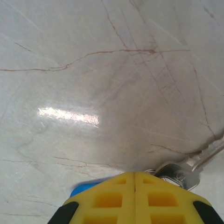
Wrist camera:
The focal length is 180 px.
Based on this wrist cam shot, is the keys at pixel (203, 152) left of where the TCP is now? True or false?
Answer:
False.
